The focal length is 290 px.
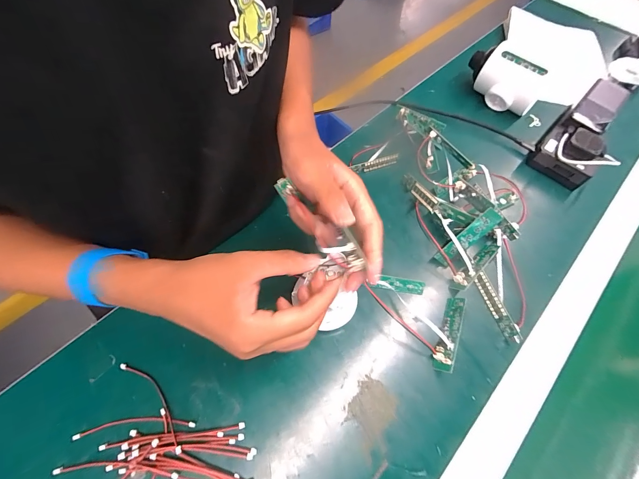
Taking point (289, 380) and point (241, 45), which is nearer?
point (241, 45)

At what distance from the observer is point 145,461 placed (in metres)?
0.262

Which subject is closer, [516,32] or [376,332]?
[376,332]

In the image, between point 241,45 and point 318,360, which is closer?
point 241,45

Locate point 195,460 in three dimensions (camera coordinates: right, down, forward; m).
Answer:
(-0.111, 0.199, 0.263)

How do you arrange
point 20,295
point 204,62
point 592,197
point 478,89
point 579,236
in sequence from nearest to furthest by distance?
point 204,62 → point 579,236 → point 592,197 → point 478,89 → point 20,295

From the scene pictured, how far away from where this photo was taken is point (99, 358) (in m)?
0.302

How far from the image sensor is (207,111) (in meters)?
0.224

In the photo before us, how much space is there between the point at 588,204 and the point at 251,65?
0.481 metres

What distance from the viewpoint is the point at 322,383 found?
30.0 centimetres

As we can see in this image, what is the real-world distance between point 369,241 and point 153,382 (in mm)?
255

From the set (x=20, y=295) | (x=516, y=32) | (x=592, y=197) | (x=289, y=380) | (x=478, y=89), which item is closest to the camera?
(x=289, y=380)

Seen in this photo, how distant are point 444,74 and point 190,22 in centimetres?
50.7

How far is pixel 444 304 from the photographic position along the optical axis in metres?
0.355

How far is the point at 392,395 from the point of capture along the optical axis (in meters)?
0.299

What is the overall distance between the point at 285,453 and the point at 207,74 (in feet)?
1.060

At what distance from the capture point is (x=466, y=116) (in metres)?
0.510

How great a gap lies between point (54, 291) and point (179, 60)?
25.3 cm

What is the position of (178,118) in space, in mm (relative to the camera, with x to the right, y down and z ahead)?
(-103, -88, 214)

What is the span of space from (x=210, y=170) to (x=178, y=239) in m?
0.075

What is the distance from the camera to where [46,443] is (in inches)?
10.64

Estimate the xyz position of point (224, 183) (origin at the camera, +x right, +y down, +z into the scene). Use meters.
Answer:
(-0.090, -0.053, 0.279)

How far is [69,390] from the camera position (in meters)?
0.290
